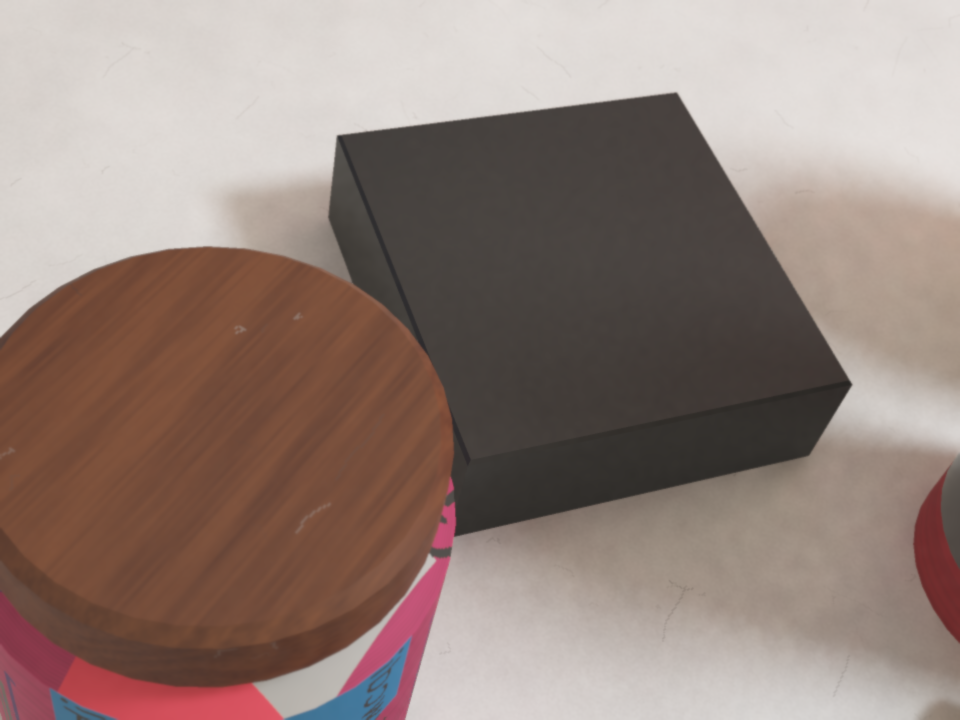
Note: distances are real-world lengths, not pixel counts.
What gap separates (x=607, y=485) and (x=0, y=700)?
13.3 centimetres

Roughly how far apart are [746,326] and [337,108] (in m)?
0.13

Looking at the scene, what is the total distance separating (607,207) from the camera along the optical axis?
31.7 cm

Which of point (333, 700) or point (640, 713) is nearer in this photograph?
point (333, 700)

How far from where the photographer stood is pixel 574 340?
0.957 feet

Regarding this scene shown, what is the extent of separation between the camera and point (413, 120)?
0.37m

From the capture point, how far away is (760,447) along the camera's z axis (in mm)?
306

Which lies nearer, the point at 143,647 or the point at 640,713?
the point at 143,647

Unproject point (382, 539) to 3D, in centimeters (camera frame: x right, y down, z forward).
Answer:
(-1.2, 2.3, 17.9)

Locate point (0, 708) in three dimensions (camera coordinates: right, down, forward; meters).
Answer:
(-0.074, 0.054, 0.216)

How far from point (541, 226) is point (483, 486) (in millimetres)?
65

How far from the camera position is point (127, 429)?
0.599 ft

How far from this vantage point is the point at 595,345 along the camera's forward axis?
0.29m

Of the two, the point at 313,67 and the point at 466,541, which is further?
the point at 313,67

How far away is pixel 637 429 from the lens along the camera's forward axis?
0.28 m

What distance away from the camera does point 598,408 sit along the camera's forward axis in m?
0.28

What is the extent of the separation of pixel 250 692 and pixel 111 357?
0.05m
